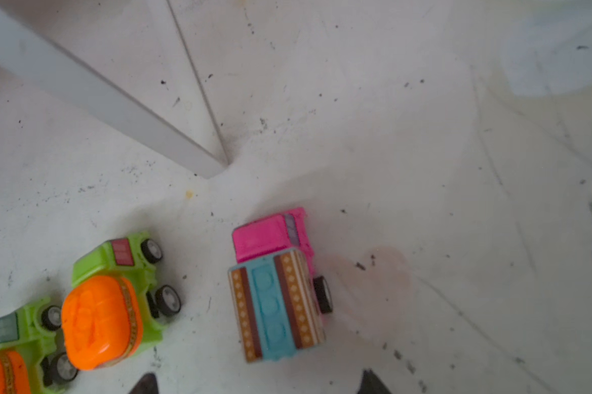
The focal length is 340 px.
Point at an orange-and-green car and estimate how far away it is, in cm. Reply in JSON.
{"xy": [116, 312], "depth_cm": 12.2}
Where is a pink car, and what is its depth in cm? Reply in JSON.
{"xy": [275, 234], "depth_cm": 11.7}
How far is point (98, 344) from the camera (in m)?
0.118
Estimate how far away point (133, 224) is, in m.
0.170
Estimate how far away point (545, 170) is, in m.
0.120
